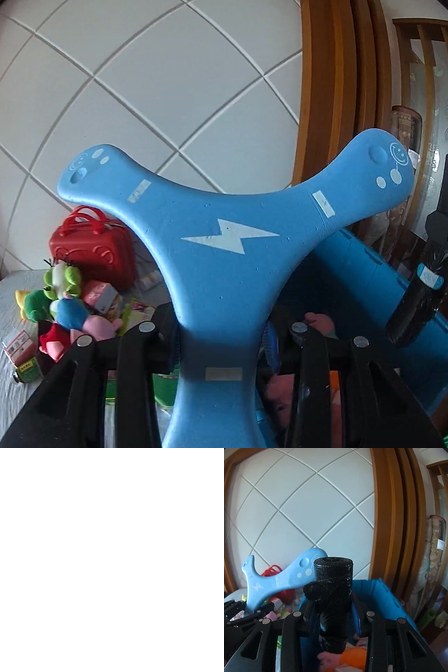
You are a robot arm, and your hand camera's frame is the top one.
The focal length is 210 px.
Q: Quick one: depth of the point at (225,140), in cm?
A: approximately 68.0 cm
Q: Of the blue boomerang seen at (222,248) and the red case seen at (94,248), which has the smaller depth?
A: the blue boomerang
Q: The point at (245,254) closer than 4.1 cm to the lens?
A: no
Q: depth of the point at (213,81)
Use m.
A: approximately 0.586 m
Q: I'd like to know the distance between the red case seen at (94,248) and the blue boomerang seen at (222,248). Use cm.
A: approximately 61.4 cm
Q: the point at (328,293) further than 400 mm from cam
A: yes
